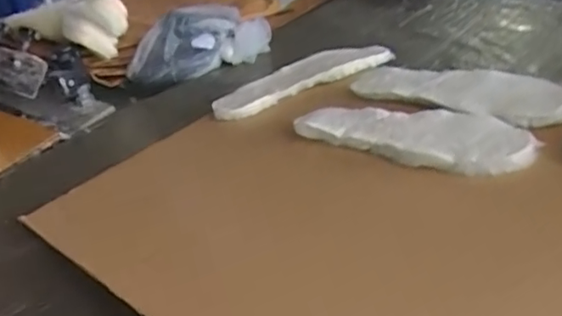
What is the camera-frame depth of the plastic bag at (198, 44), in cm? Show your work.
Edge pixels: (127, 67), (271, 31)
True span across the line of sight ~ 25.8 cm
Span in pixels = sqrt((271 - 127)**2 + (67 - 31)**2) = 148 px
Focal length ~ 580 px
Distance from the camera = focal length * true span / span in pixels = 580 * 25.8 / 148 = 101.1 cm
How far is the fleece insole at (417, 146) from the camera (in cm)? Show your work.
Edge pixels: (295, 119), (537, 153)
True span across the line of sight ~ 27.6 cm
Span in pixels = sqrt((537 - 295)**2 + (153 - 119)**2) = 244 px
Distance from the camera = focal length * true span / span in pixels = 580 * 27.6 / 244 = 65.6 cm
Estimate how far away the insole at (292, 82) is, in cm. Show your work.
Edge pixels: (213, 112), (381, 46)
True span across the line of sight ~ 27.4 cm
Span in pixels = sqrt((381 - 213)**2 + (112 - 46)**2) = 180 px
Distance from the camera = focal length * true span / span in pixels = 580 * 27.4 / 180 = 88.3 cm
